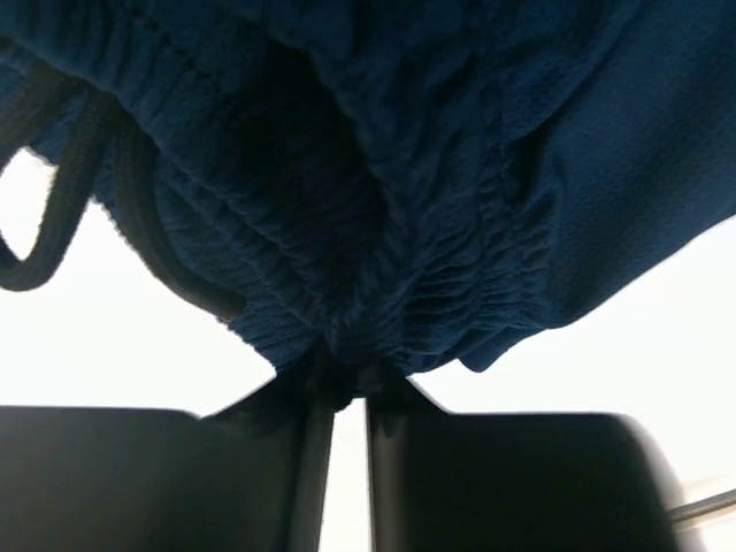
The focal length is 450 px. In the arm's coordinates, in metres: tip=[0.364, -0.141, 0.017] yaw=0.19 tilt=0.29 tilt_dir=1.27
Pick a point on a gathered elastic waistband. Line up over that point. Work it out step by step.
Gathered elastic waistband: at (380, 288)
Where the gripper would land: (347, 317)
Error right in the picture ≈ 0.004 m
Error up in the picture ≈ 0.045 m
Picture right, in the arm's axes = (cos(yaw), sin(yaw)) = (cos(0.19), sin(0.19)) = (0.982, 0.189)
Picture up, in the arm's axes = (-sin(yaw), cos(yaw)) = (-0.189, 0.982)
Move = error right * picture right + error up * picture up = 0.004 * (0.982, 0.189) + 0.045 * (-0.189, 0.982) = (-0.005, 0.045) m
Target = tip + move = (0.364, -0.141) + (-0.005, 0.045) = (0.359, -0.096) m
Length of the move = sqrt((-0.005)^2 + 0.045^2) = 0.045 m
Already lined up (within 0.02 m)? 0.045 >= 0.02, so no
